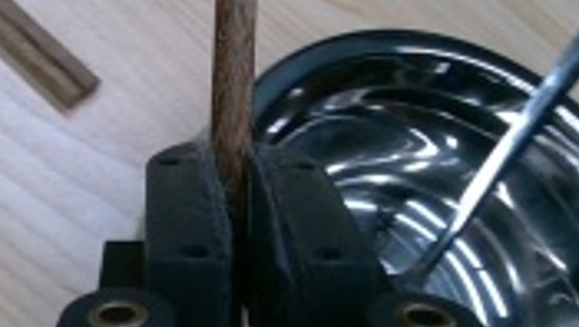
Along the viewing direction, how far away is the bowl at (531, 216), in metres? 0.22 m.
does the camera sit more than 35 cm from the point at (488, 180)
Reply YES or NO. NO.
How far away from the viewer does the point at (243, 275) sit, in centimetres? 10 cm.
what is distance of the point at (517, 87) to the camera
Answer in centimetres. 21 cm.
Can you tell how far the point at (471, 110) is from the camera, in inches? 9 in.
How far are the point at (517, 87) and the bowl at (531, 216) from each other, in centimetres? 4 cm.
